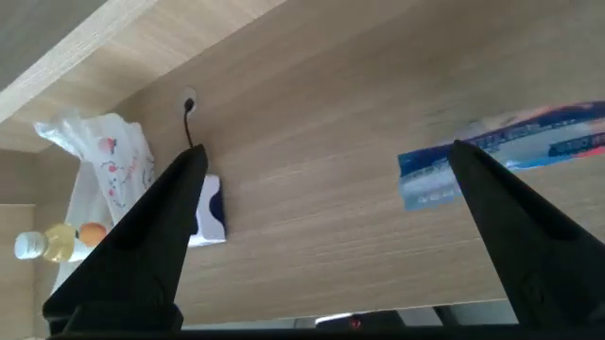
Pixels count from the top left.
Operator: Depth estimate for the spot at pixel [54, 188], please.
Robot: 74.9cm from the camera.
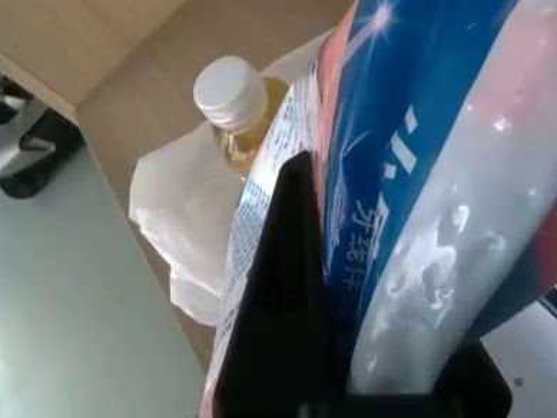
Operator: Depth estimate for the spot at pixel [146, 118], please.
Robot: 54.4cm from the camera.
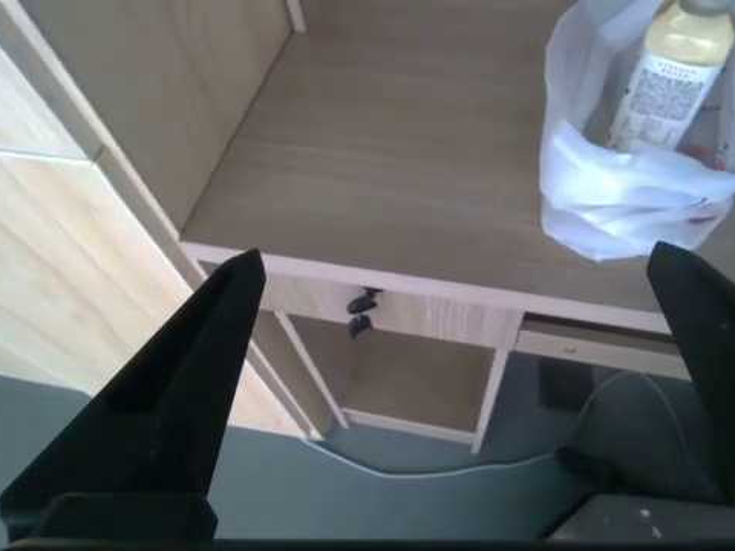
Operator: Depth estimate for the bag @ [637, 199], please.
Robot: 33.7cm from the camera.
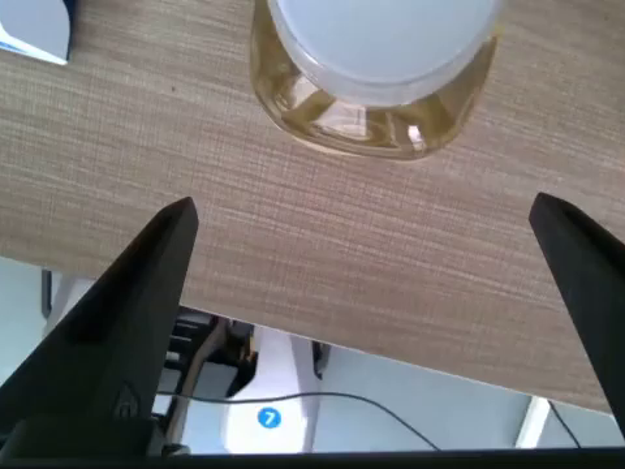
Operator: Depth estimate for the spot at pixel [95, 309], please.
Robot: 8.5cm from the camera.
